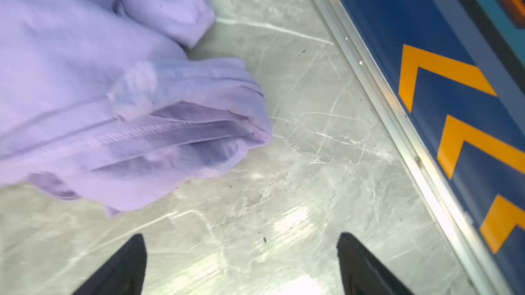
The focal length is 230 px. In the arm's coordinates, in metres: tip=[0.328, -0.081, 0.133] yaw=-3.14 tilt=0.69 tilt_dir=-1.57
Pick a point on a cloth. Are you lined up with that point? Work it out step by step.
Cloth: pixel (71, 100)
Where the gripper would land if lowered straight down: (239, 204)
Error right in the picture ≈ -0.115 m
Error up in the picture ≈ 0.072 m
Picture right, in the arm's axes = (cos(yaw), sin(yaw)) = (cos(-3.14), sin(-3.14)) = (-1.000, -0.002)
Picture up, in the arm's axes = (-sin(yaw), cos(yaw)) = (0.002, -1.000)
Move = error right · picture right + error up · picture up = -0.115 · (-1.000, -0.002) + 0.072 · (0.002, -1.000) = (0.115, -0.072) m
Goal = tip + move = (0.328, -0.081) + (0.115, -0.072) = (0.443, -0.153) m
Distance to move = √(0.115² + (-0.072)²) = 0.136 m
Lined up (within 0.02 m)? 0.136 ≥ 0.02, so no
